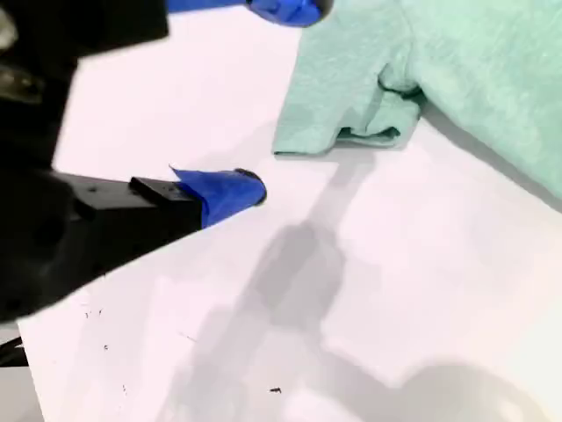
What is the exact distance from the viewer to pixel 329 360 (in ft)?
0.39

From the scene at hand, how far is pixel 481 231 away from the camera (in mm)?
101

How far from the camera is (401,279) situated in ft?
0.36

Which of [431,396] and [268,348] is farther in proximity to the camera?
[268,348]

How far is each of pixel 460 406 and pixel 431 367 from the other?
0.038ft

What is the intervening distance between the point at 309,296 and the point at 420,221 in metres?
0.05

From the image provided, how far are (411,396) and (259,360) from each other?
6.1 cm

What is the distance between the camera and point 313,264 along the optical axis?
13.3cm

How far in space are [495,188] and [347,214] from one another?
4.9cm

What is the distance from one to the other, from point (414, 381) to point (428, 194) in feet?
0.19

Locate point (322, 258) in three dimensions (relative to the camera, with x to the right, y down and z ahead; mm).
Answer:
(15, 16, 131)

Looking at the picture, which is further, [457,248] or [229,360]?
[229,360]

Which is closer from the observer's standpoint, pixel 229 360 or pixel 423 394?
pixel 423 394

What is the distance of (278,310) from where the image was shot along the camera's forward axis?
0.14 meters

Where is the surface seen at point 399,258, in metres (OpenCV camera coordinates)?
(0.038, 0.014, 0.113)

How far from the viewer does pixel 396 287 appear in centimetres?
11.1

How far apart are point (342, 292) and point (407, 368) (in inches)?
1.24

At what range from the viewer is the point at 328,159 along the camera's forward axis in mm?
140

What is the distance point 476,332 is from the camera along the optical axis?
0.310ft

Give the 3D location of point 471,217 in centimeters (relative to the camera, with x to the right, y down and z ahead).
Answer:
(5.6, 0.0, 10.3)

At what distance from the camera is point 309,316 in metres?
0.13
